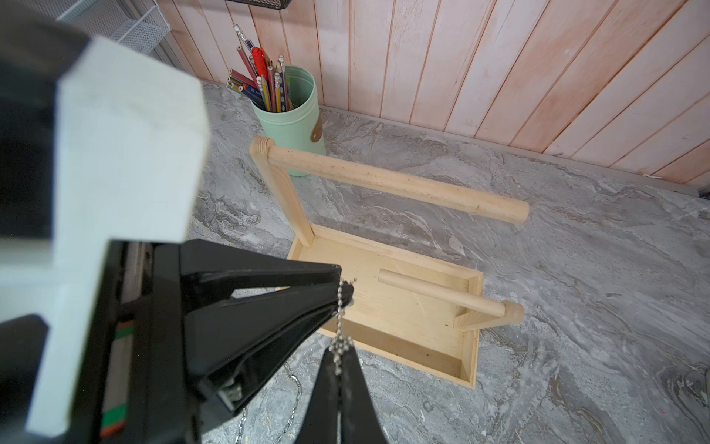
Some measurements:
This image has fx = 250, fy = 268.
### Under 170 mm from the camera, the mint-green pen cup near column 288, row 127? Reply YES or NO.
NO

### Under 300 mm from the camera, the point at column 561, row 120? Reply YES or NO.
NO

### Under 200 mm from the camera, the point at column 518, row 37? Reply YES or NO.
NO

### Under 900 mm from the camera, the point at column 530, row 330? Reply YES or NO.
YES

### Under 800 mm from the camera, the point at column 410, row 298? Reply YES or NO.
YES

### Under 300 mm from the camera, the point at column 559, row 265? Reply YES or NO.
NO

